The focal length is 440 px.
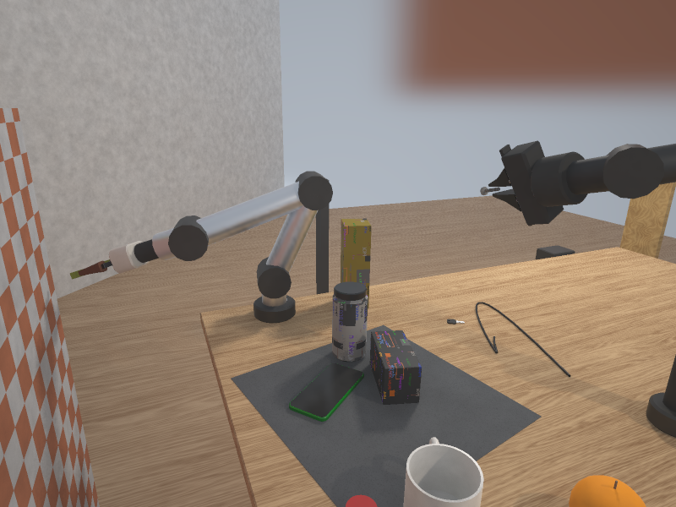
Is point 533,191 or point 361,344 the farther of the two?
point 361,344

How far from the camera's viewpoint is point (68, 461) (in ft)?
2.914

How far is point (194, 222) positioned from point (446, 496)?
0.666m

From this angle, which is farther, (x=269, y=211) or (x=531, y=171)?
(x=269, y=211)

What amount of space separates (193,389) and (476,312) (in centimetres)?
139.6

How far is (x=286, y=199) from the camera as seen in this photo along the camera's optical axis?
0.957m

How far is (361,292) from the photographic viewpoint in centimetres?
83.7

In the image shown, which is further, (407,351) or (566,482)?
(407,351)

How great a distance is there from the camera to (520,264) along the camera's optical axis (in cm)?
144.7

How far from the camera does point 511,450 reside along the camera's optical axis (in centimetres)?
65.4

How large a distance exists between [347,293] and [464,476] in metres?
0.373

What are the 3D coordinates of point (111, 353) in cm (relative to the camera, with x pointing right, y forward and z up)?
(-115.9, 225.0, -51.2)

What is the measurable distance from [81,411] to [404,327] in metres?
1.528

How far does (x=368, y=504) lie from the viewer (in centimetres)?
41.3

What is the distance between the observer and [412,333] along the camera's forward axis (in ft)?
3.267

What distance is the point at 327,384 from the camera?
0.791m

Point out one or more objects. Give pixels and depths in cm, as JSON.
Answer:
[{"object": "jar", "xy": [349, 321], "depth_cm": 84.3}, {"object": "phone", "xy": [326, 392], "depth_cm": 76.9}, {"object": "mug", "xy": [442, 477], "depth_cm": 57.1}, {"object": "box", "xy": [395, 367], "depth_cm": 73.1}]

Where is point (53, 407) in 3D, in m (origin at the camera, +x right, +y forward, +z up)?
(-0.538, 0.833, -0.292)
